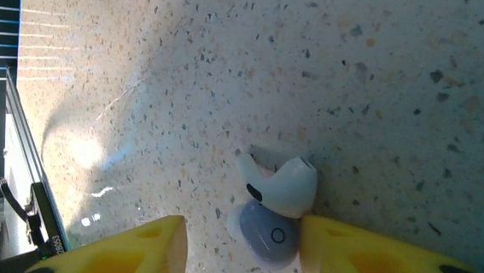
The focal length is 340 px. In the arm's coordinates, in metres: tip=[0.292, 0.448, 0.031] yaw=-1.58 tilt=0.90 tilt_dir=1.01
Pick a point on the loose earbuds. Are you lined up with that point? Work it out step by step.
Loose earbuds: at (279, 191)
Spot straight below the gripper: (255, 227)
Gap right in the image ≈ 0.007 m
Gap up in the image ≈ 0.011 m
Image right, in the arm's axes = (cos(yaw), sin(yaw)) = (cos(-1.58), sin(-1.58)) = (-0.009, -1.000)
Image up, in the arm's axes = (-sin(yaw), cos(yaw)) = (1.000, -0.009)
Move = gap right * image right + gap up * image up = 0.007 * (-0.009, -1.000) + 0.011 * (1.000, -0.009) = (0.011, -0.007) m
Target = tip + move = (0.292, 0.448) + (0.011, -0.007) = (0.303, 0.441) m
Length of the move = sqrt(0.011^2 + (-0.007)^2) = 0.013 m
Lined up (within 0.02 m)? 0.013 < 0.02, so yes
